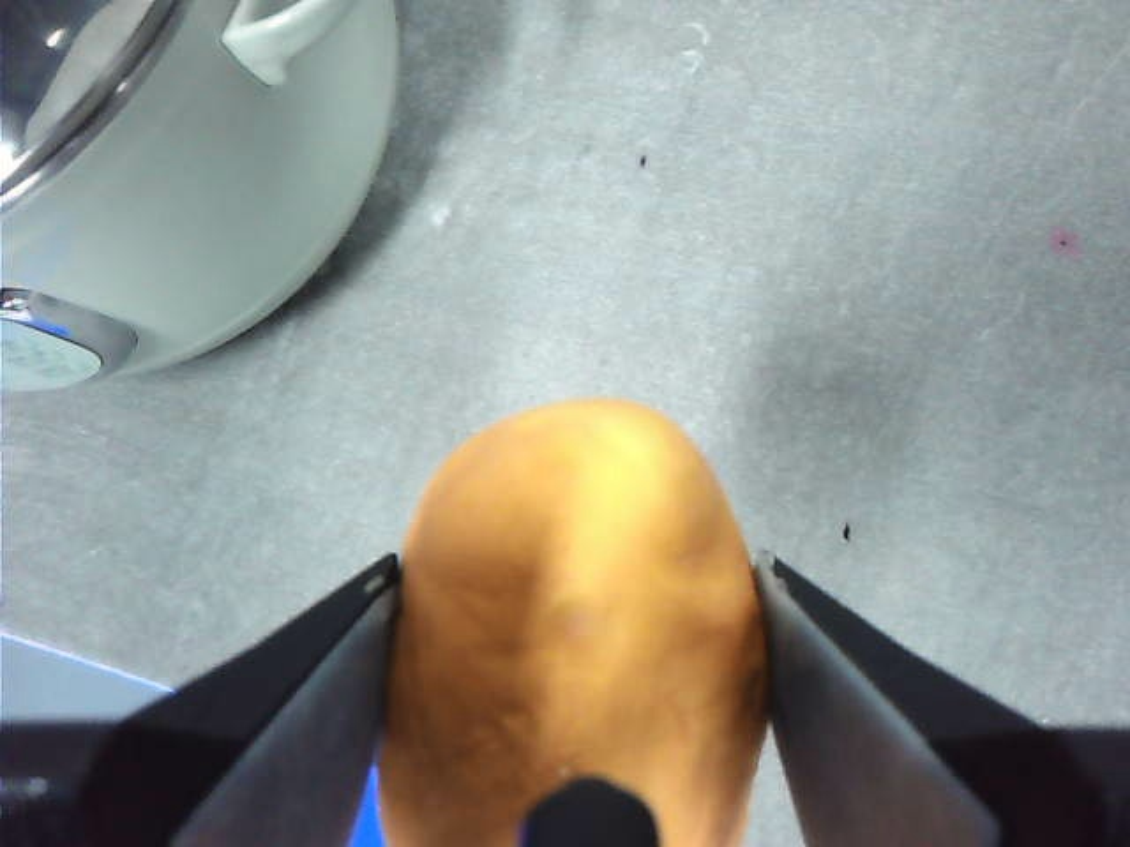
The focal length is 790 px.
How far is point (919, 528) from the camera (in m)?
0.29
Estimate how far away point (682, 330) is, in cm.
31.0
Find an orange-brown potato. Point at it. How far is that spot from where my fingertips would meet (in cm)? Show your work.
Where the fingertips would meet: at (578, 574), depth ~ 13.4 cm
Orange-brown potato: at (578, 627), depth ~ 9.5 cm
Ahead = object depth - fingertip depth = 9.5 - 13.4 = -3.9 cm
Right of the fingertips ~ 0.0 cm
Down from the fingertips ~ -0.1 cm
Distance = sqrt(ahead**2 + right**2 + down**2) = sqrt((-3.9)**2 + 0.0**2 + (-0.1)**2) = 3.9 cm
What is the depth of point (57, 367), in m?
0.27
